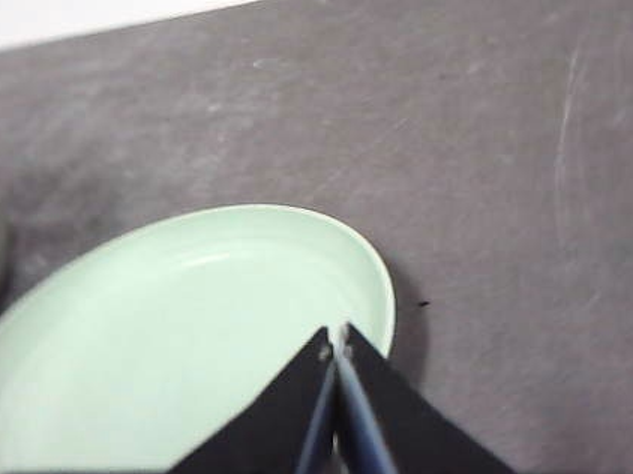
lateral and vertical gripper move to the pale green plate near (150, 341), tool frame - left 0.090 m, down 0.104 m
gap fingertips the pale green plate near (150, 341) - 0.216 m
